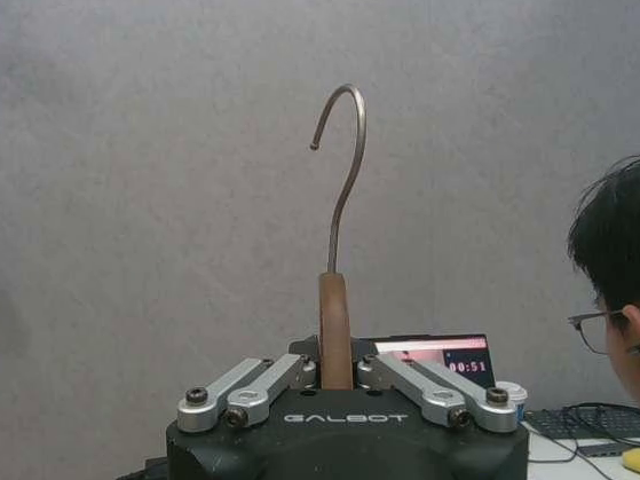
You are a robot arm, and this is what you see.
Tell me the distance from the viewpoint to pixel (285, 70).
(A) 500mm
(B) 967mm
(B)
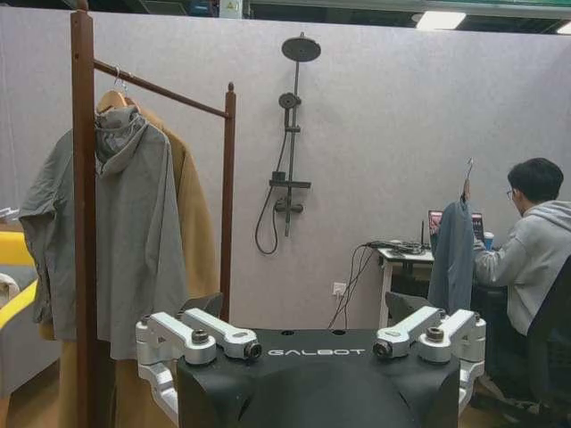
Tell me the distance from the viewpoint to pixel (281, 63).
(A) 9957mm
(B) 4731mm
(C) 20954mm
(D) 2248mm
(D)
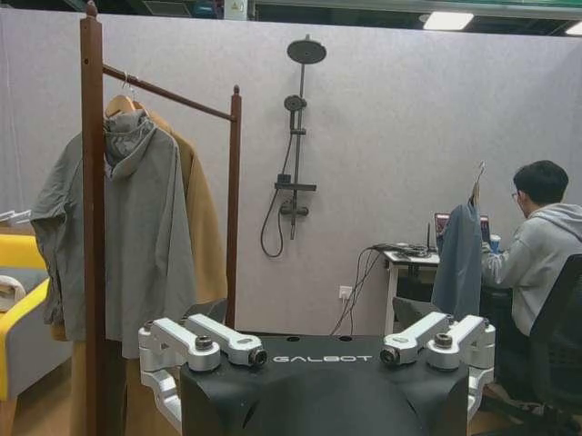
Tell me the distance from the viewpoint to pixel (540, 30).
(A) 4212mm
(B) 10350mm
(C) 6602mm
(A)
